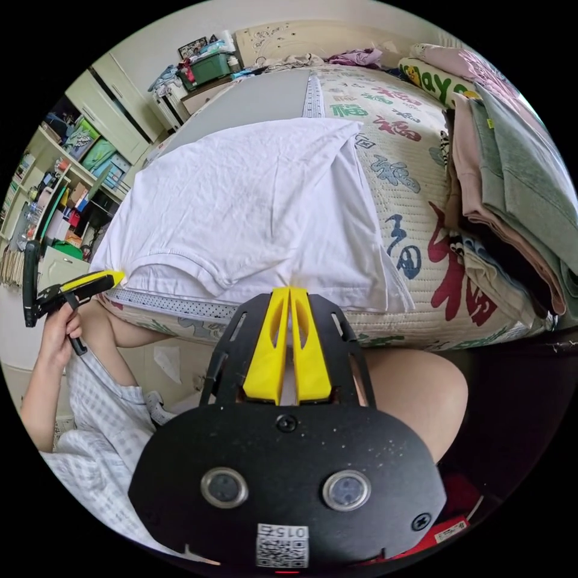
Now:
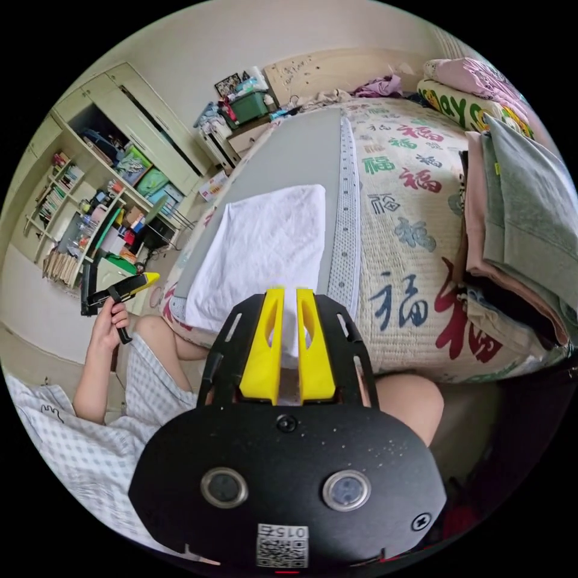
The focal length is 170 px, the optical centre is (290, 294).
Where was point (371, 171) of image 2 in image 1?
[340, 114]
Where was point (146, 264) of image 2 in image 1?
[92, 246]
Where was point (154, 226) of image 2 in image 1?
[98, 201]
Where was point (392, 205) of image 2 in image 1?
[366, 143]
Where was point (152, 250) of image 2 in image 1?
[98, 229]
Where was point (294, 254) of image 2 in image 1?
[238, 189]
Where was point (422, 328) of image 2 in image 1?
[416, 281]
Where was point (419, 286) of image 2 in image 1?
[407, 229]
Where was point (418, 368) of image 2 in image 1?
[408, 333]
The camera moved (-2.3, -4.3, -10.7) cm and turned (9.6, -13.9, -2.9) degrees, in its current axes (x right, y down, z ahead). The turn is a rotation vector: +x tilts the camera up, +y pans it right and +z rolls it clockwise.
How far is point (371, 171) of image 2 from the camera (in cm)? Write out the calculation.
Same point in image 1: (340, 114)
Lens distortion: too large to triangulate
Estimated depth ≈ 46.6 cm
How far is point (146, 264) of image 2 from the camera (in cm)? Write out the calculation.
Same point in image 1: (92, 246)
Lens distortion: too large to triangulate
Estimated depth ≈ 232.5 cm
